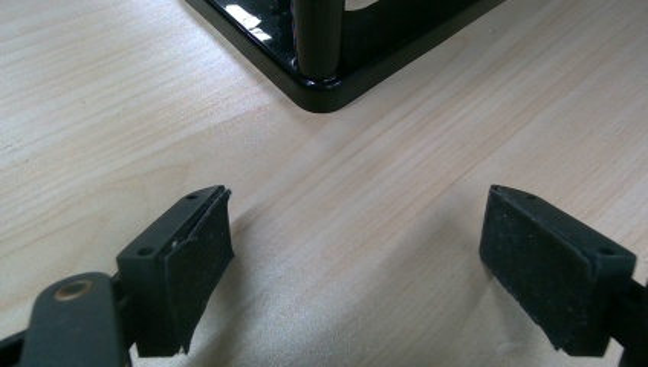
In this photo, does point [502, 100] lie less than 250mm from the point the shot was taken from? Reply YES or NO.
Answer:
YES.
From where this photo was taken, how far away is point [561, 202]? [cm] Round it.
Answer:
Approx. 11cm.
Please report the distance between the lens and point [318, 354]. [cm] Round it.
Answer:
Approx. 9cm.
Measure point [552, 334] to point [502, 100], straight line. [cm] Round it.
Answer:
Approx. 10cm.
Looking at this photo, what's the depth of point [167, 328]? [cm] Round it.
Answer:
Approx. 6cm.
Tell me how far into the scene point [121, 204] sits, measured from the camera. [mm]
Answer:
Approx. 111mm.
